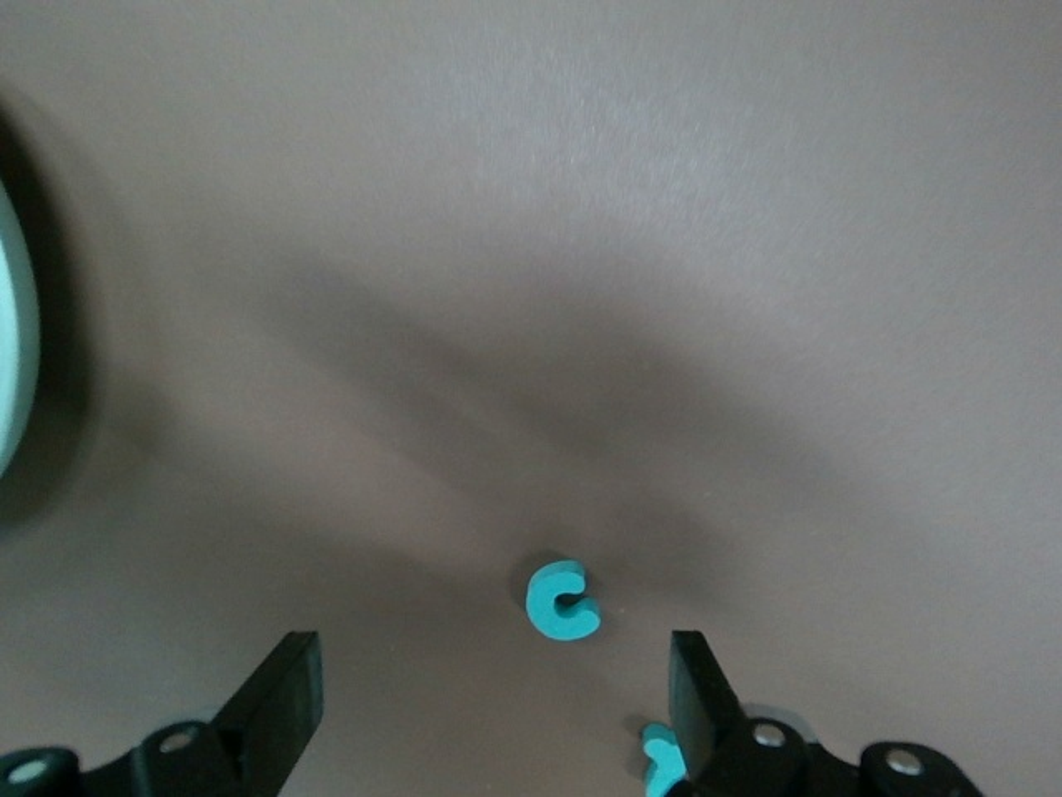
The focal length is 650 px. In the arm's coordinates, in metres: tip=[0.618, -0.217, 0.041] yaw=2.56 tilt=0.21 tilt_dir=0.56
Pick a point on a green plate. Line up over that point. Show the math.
Green plate: pixel (15, 331)
Going straight down, the gripper lands at: (517, 554)
Error right in the picture ≈ -0.136 m
Error up in the picture ≈ 0.078 m
Picture right, in the arm's axes = (cos(yaw), sin(yaw)) = (cos(2.56), sin(2.56)) = (-0.836, 0.549)
Picture up, in the arm's axes = (-sin(yaw), cos(yaw)) = (-0.549, -0.836)
Move = error right × picture right + error up × picture up = -0.136 × (-0.836, 0.549) + 0.078 × (-0.549, -0.836) = (0.071, -0.140) m
New position = tip + move = (0.618, -0.217) + (0.071, -0.140) = (0.689, -0.357) m
Length of the move = √(0.071² + (-0.140)²) = 0.157 m
Lined up before moving (within 0.02 m)? 0.157 ≥ 0.02, so no
